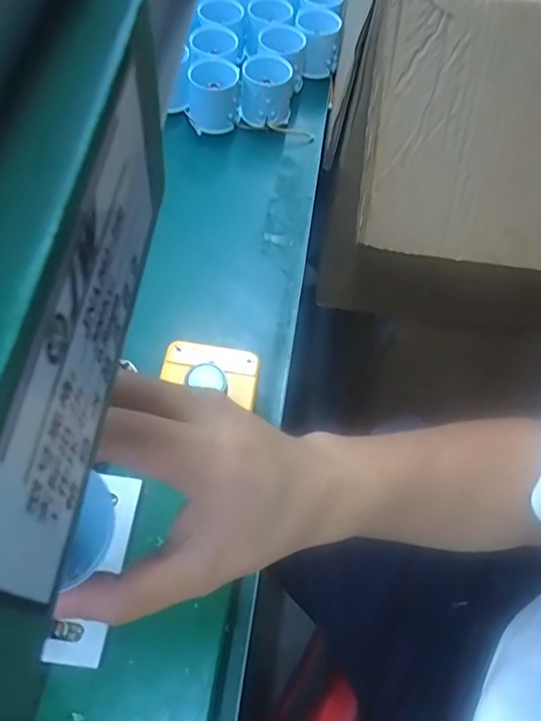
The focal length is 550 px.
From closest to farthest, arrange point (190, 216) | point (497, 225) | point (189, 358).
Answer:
point (189, 358) < point (190, 216) < point (497, 225)

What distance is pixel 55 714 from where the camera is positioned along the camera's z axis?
11.03 inches

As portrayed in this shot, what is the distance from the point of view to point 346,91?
0.523 meters

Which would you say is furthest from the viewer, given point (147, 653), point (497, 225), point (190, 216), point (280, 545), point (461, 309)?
point (461, 309)

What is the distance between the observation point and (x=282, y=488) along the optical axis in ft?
0.777

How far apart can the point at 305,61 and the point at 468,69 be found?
0.805 feet

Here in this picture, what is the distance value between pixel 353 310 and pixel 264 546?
0.623m

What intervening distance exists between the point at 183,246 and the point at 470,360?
51.4cm

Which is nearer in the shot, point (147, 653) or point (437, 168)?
point (147, 653)

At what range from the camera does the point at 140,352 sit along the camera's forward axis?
1.495 ft

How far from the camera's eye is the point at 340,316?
85.9 centimetres

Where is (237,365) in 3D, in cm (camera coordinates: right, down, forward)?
(-2.3, 0.4, 38.5)

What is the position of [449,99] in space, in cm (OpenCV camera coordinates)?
(14.7, -21.3, 45.2)

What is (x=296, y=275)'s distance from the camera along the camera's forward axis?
50.3cm

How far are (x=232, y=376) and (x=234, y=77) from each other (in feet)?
1.160

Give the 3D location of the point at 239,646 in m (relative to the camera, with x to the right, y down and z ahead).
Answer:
(-0.020, 0.184, 0.357)

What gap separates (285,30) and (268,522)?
567 millimetres

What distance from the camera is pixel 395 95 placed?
1.579 ft

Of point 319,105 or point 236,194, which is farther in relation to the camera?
point 319,105

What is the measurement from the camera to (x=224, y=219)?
53.0cm

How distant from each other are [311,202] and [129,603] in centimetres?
43.6

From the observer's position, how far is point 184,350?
0.388 meters

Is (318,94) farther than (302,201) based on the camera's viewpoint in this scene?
Yes
